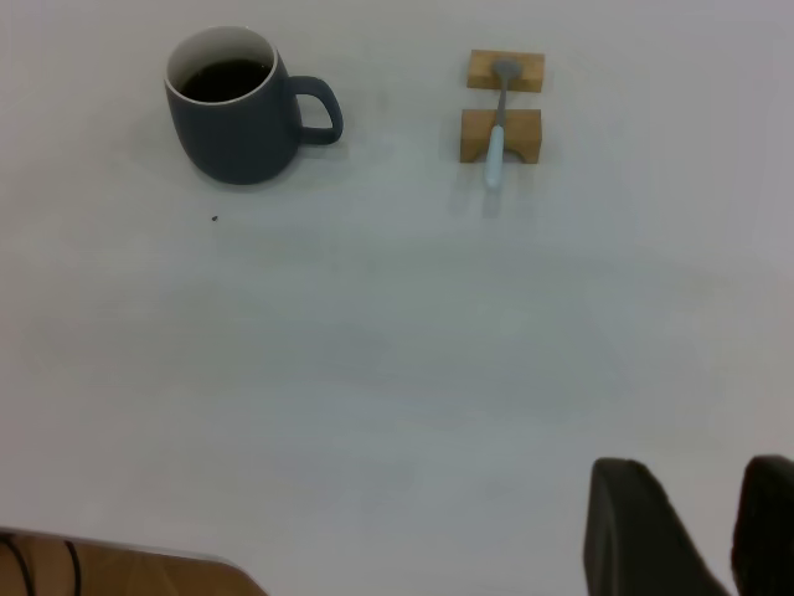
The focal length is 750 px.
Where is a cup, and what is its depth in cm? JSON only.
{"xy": [236, 130], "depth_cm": 53.1}
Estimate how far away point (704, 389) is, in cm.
48.9
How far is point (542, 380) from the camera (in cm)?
49.5
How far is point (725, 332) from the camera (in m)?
0.51
